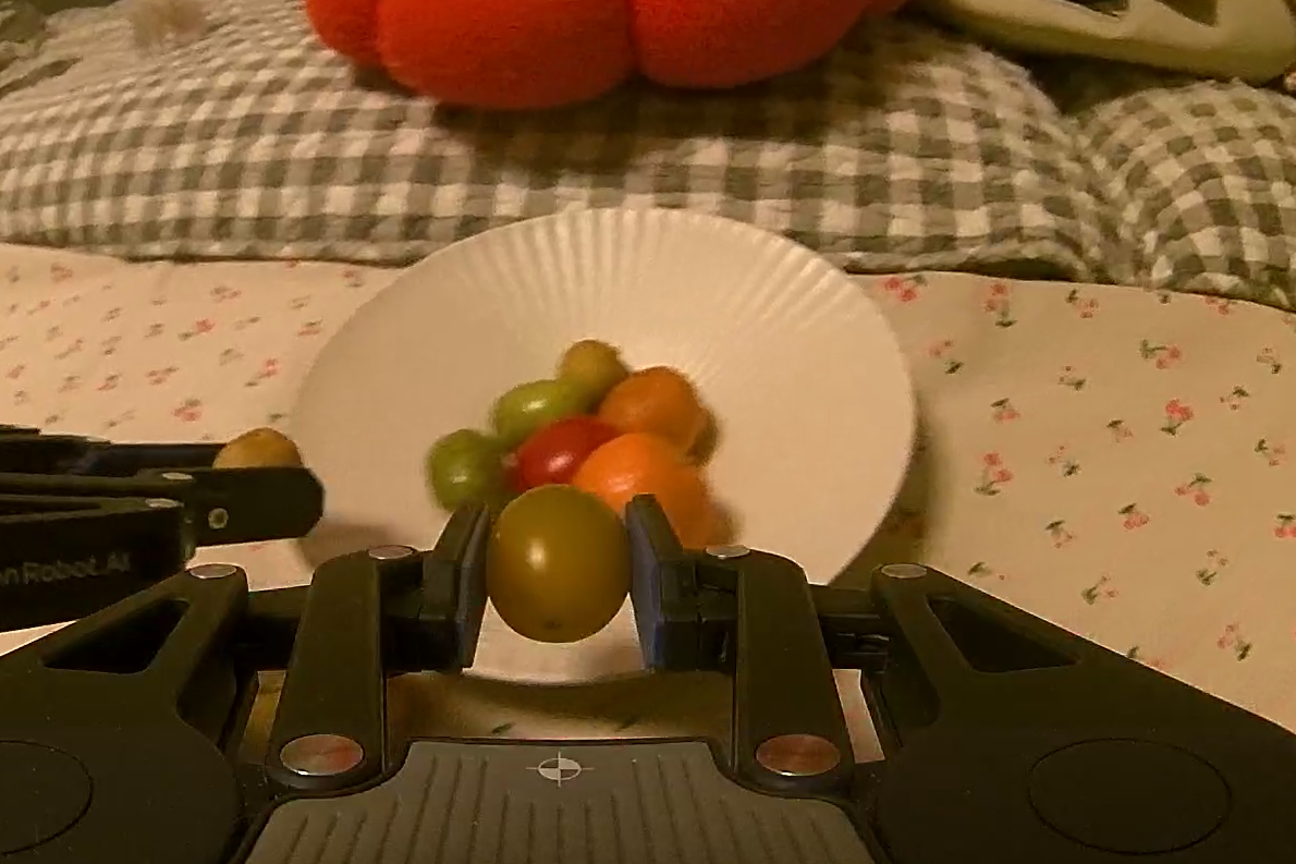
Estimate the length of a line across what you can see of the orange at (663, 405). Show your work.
Real span ≈ 3.4 cm
Edge pixels: (612, 387), (707, 421)
Span in pixels = √((707 - 612)² + (421 - 387)²) = 101 px
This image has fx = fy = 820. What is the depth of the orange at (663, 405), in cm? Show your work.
Depth = focal length · real span / span in pixels = 820 · 3.4 / 101 = 27.6 cm
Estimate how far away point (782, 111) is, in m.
0.385
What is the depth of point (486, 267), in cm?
34.5
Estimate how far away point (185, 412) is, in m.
0.351
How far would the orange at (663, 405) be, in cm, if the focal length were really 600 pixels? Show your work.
Depth = focal length · real span / span in pixels = 600 · 3.4 / 101 = 20.2 cm
